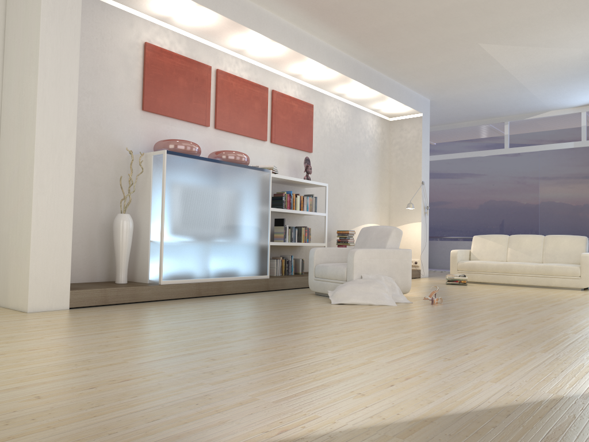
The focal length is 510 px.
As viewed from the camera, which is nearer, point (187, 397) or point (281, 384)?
point (187, 397)

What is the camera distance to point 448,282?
832 centimetres

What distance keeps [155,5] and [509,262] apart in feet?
21.8

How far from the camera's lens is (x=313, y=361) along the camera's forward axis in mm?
2665

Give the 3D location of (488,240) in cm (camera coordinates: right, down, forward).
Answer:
(350, 36, 920)

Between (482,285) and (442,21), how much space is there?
13.6 ft

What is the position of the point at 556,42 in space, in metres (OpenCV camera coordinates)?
(3.77, -2.56, 7.35)

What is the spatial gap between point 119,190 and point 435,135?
9.62m

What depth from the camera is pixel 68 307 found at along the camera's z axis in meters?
4.44

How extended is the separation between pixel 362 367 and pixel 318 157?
6250mm

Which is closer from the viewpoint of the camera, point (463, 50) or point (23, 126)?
point (23, 126)

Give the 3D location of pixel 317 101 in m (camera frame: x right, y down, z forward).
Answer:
(0.38, -2.00, 8.53)

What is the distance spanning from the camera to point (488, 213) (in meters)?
16.4

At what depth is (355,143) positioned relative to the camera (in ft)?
31.0

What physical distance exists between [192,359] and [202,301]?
266 cm

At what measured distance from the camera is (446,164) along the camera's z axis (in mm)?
16460

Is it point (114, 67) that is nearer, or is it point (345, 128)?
point (114, 67)

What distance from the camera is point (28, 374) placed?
7.54 ft

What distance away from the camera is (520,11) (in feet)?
21.0

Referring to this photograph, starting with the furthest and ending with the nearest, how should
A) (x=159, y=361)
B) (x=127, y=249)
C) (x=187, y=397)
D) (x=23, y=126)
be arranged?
(x=127, y=249) → (x=23, y=126) → (x=159, y=361) → (x=187, y=397)

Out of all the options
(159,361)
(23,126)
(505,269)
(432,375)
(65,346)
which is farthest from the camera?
(505,269)

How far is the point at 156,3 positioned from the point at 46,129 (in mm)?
2187

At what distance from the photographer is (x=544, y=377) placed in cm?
244
